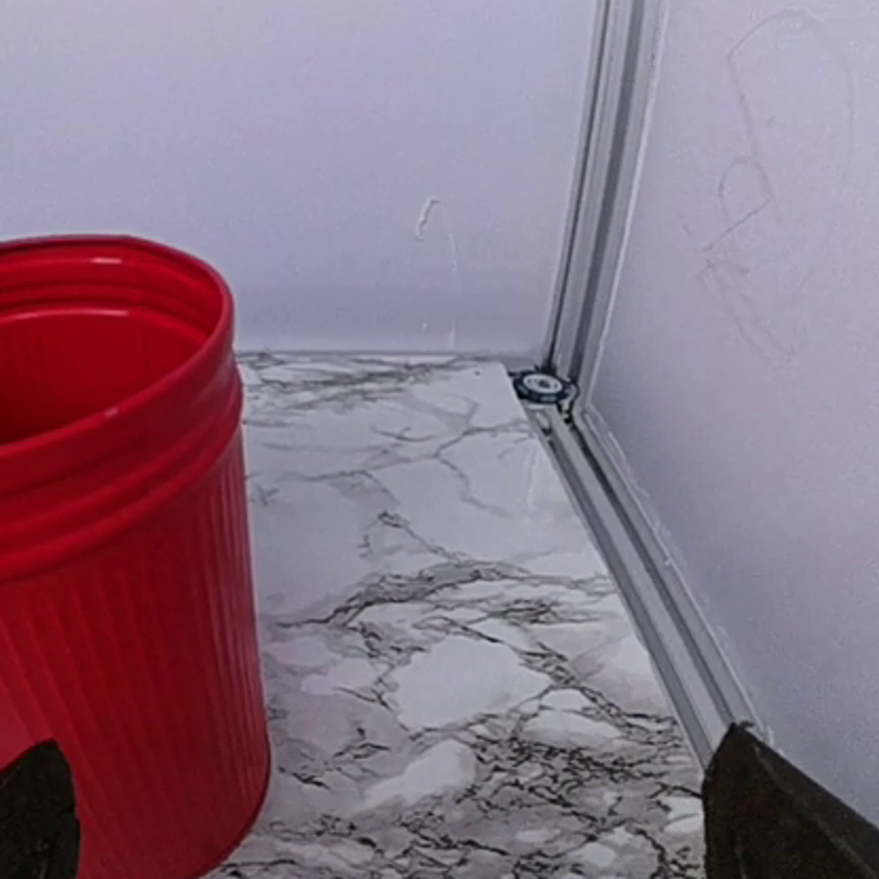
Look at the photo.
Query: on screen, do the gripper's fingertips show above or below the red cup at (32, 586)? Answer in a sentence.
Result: The gripper's fingertips appear below the red cup at (32, 586) in the photo.
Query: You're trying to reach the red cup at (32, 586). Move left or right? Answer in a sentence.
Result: The lateral correction needed for the red cup at (32, 586) is to the left.
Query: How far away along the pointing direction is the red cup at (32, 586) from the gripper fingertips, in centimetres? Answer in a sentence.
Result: Ignoring sideways offset, the red cup at (32, 586) is ahead of the fingertips along the gripper's axis by 2.3 cm.
